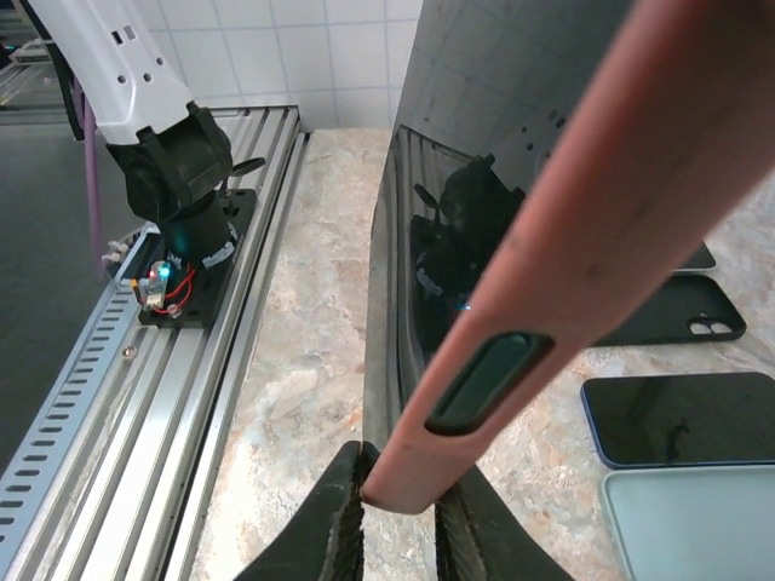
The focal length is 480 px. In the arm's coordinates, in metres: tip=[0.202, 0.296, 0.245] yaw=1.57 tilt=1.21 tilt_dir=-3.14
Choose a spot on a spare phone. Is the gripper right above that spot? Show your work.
Spare phone: pixel (678, 418)
Where the gripper would land: below the picture
Gap right in the picture ≈ 0.197 m
Gap up in the picture ≈ 0.129 m
Picture right, in the arm's axes = (cos(yaw), sin(yaw)) = (cos(1.57), sin(1.57)) = (0.001, 1.000)
Picture up, in the arm's axes = (-sin(yaw), cos(yaw)) = (-1.000, 0.001)
Move = gap right × picture right + gap up × picture up = 0.197 × (0.001, 1.000) + 0.129 × (-1.000, 0.001) = (-0.129, 0.197) m
Target = tip + move = (0.202, 0.296) + (-0.129, 0.197) = (0.073, 0.493) m
Length of the move = √((-0.129)² + 0.197²) = 0.235 m
Lined up (within 0.02 m)? 0.235 ≥ 0.02, so no
